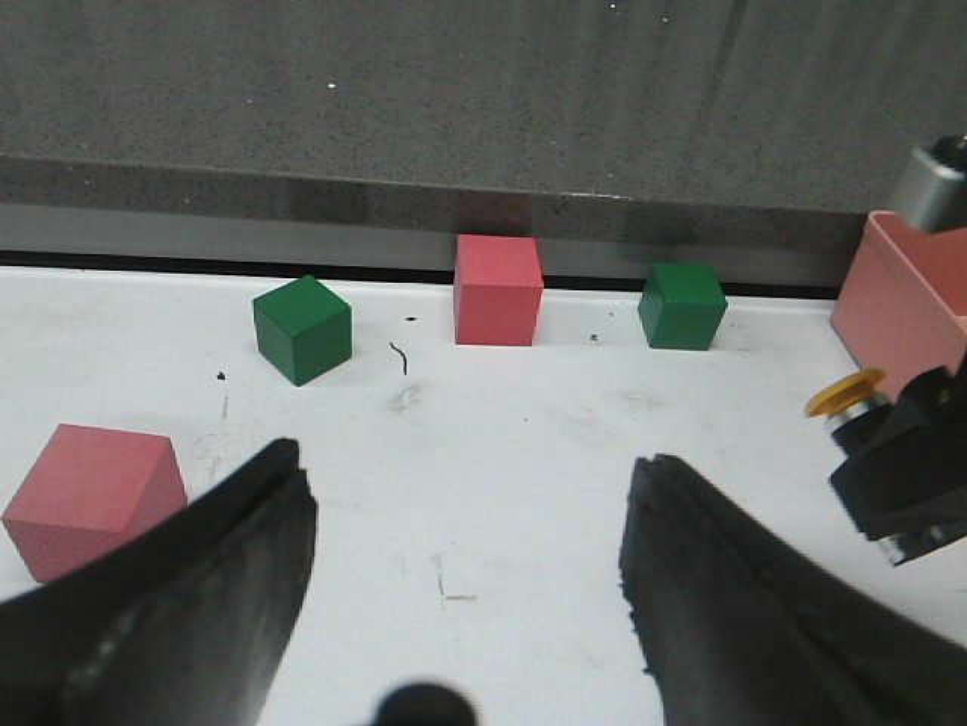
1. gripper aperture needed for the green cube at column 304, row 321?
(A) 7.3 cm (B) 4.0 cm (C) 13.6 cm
(A)
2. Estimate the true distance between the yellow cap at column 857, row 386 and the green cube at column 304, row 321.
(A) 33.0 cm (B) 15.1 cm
(A)
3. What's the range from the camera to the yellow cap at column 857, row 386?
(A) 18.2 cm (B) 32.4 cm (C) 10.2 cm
(B)
